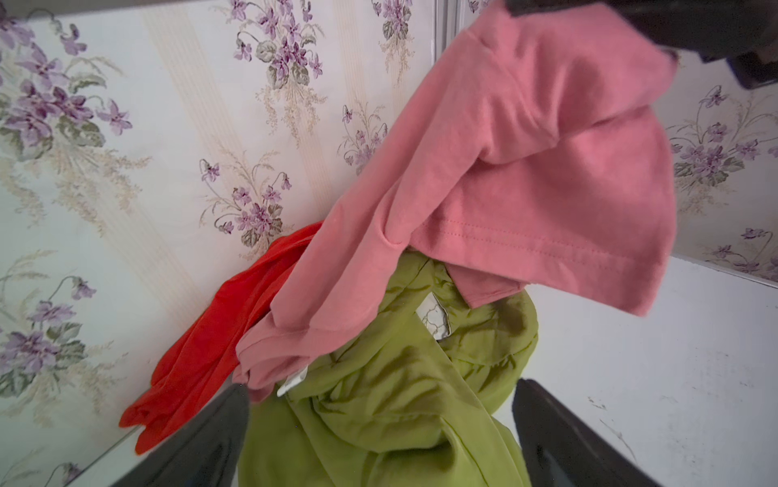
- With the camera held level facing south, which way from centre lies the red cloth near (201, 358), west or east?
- East.
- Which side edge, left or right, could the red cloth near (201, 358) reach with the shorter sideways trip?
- Left.
